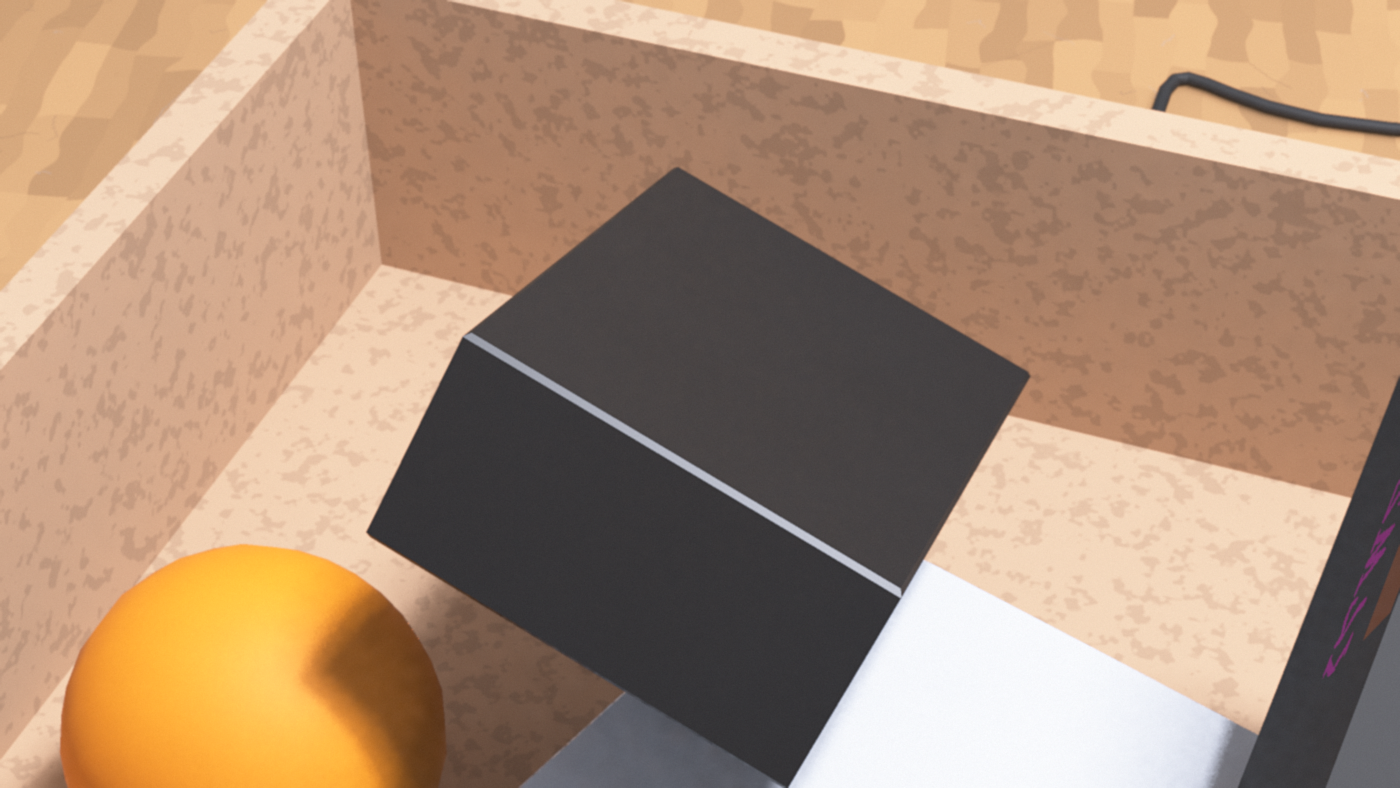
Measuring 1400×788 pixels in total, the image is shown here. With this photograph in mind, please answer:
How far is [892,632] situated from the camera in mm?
472

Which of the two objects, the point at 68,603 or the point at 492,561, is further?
the point at 68,603

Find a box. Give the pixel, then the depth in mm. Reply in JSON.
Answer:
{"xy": [699, 465], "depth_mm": 399}

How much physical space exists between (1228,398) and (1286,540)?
0.029 meters

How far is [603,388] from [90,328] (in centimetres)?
13.4

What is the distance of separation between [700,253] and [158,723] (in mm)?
114

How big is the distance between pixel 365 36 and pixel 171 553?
11.1cm

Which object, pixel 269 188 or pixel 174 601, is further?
pixel 269 188

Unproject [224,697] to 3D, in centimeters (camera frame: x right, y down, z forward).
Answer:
(-7.3, 4.7, 43.9)

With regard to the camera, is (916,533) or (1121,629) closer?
(916,533)

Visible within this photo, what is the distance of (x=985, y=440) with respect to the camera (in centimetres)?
45.4

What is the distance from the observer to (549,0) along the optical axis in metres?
0.558

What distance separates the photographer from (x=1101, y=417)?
0.562 meters

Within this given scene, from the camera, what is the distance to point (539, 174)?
0.579 m

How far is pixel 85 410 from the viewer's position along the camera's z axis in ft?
1.663

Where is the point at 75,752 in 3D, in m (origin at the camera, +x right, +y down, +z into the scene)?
(-0.099, 0.057, 0.452)

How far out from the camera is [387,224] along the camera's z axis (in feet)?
1.982

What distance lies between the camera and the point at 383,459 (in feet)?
1.855
